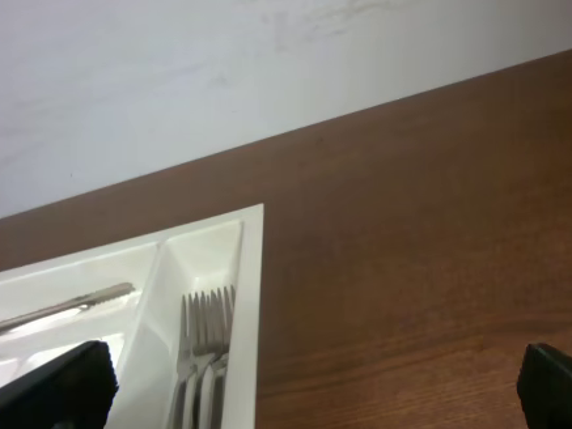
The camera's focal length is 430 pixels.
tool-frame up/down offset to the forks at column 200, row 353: 16 cm down
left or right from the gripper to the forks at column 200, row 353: left
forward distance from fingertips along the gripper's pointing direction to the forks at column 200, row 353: 17 cm
